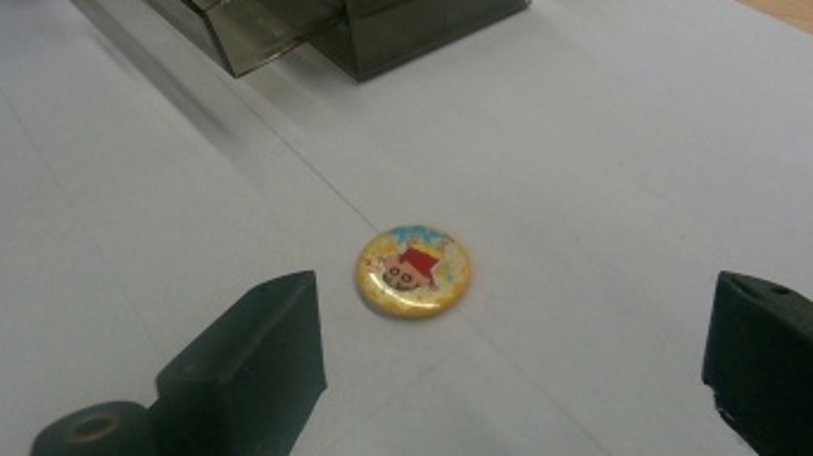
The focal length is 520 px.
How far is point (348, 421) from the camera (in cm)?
17.1
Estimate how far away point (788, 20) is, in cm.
36.2
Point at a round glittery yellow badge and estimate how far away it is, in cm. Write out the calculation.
Pixel: (414, 267)
Opposite edges: (357, 271), (469, 271)
Span in the image = 469 - 357 = 112 px
Actual span: about 4.3 cm
Distance = focal length * actual span / span in the image = 520 * 4.3 / 112 = 20.0 cm
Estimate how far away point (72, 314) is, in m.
0.191
